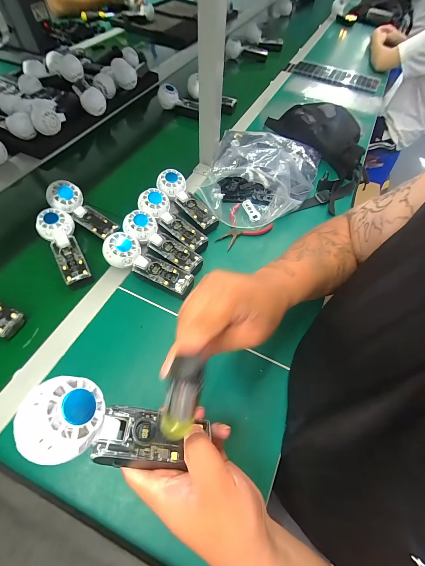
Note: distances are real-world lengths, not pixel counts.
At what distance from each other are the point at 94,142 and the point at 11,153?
0.221 metres

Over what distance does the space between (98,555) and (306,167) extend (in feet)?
2.471

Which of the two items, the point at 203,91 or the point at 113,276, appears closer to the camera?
the point at 113,276

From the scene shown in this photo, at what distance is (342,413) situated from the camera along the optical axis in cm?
25.5

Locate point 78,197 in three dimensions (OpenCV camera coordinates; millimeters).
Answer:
(-275, -176, 523)

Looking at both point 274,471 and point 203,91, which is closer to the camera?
point 274,471

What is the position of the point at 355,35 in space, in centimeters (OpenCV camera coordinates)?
(82.4, -142.7, 146.8)

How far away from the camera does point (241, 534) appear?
19.6 cm

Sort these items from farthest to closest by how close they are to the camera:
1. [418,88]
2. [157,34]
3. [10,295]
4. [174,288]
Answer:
[157,34] > [418,88] > [10,295] > [174,288]

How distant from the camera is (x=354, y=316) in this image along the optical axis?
0.273 m

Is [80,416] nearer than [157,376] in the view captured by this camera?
Yes

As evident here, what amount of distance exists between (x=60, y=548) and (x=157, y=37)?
171.9 centimetres

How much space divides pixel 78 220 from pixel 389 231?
1.753ft

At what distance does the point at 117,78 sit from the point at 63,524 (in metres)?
1.062

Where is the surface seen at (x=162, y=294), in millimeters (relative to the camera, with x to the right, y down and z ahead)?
(-90, 20, 462)

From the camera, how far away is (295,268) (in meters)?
0.310

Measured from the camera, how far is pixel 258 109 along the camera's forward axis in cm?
86.0

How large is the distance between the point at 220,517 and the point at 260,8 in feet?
6.892

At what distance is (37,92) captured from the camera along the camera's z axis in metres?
0.793

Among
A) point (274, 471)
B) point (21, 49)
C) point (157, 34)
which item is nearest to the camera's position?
point (274, 471)

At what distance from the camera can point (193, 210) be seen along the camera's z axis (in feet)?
1.770

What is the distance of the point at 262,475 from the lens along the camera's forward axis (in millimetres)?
332

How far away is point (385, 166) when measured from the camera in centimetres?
159.5
